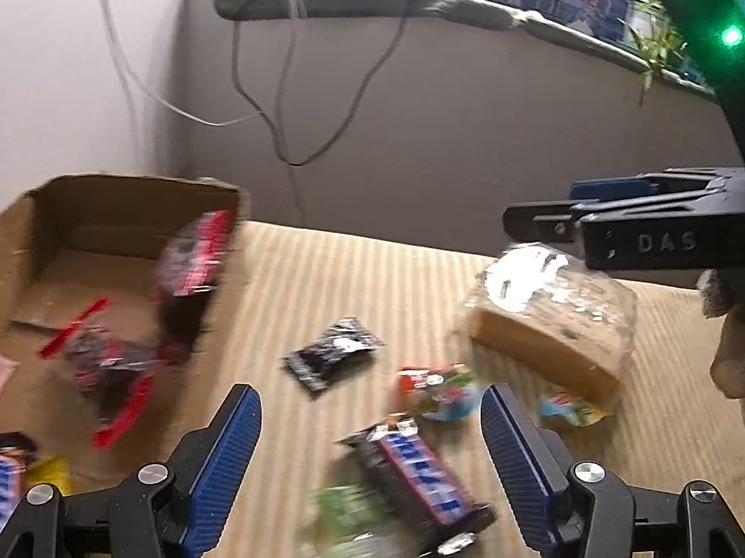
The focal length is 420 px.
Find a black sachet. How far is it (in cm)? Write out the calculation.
Pixel: (332, 355)
Edges: (319, 336), (347, 375)
Size in the image = sqrt((347 - 319)**2 + (375 - 336)**2) = 48 px
True size ~ 2.7 cm
Distance from the camera = focal length * true size / size in the image = 420 * 2.7 / 48 = 23.6 cm
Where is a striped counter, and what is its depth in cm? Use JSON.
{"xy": [689, 398], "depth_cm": 24.1}
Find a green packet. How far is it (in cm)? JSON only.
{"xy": [346, 517], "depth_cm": 16.0}
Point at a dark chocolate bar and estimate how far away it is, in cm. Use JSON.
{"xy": [424, 487], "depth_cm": 16.4}
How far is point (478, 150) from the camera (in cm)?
60.3
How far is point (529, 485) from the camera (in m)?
0.078
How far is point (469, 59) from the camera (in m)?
0.510
